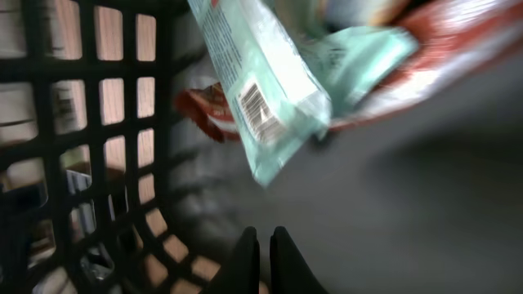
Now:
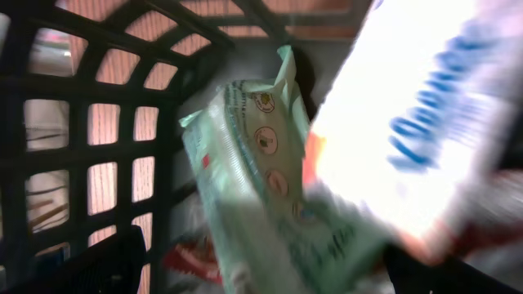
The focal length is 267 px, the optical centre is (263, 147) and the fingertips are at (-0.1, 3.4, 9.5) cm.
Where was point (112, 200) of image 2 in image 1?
[119, 54]
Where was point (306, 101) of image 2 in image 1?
out of view
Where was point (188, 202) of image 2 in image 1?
[188, 71]
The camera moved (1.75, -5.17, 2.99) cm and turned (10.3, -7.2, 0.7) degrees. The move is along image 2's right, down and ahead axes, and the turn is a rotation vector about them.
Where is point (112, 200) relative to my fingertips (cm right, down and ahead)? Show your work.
Same point in image 1: (119, 54)
Lens distortion: small
With the camera's turn undone = (119, 54) rotated by (-10.3, 7.2, -0.7) degrees = (164, 110)
Shift in y = 110 − 200 = -90 px
Pixels from centre = 110 − 147 = -37 px
Depth = (focal length × move down − pixels from centre × move ahead) / shift = (267 × (-5.17) − (-37) × 2.99) / (-90) = (-1380.39 − (-110.63)) / (-90) = -1269.76 / (-90) = 14.1 cm
Right of the camera = (x − centre x) × depth / focal length = (112 − 263) × 14.1 / 267 = -8.0 cm
Down from the camera = (y − centre y) × depth / focal length = (200 − 147) × 14.1 / 267 = 2.8 cm
Offset = (right, down, depth) − fingertips = (-8.0, 2.8, 14.1) − (-0.1, 3.4, 9.5) = (-7.9, -0.6, 4.6) cm
Would the fingertips close on that exact spot? no
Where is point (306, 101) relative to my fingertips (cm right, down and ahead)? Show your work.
Same point in image 1: out of view, so can't triangulate
Estimated depth ≈ 12.6 cm
Right of the camera = (x − centre x) × depth / focal length = (306 − 263) × 12.6 / 267 = 2.0 cm
Down from the camera = (y − centre y) × depth / focal length = (101 − 147) × 12.6 / 267 = -2.2 cm
Offset = (right, down, depth) − fingertips = (2.0, -2.2, 12.6) − (-0.1, 3.4, 9.5) = (2.1, -5.6, 3.1) cm
Would the fingertips close on that exact spot? no
